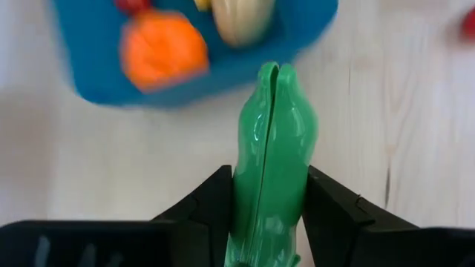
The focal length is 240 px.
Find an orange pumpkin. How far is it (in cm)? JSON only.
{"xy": [164, 44], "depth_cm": 12.9}
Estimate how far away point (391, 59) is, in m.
0.162
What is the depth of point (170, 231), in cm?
3.6
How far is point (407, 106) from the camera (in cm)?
15.8
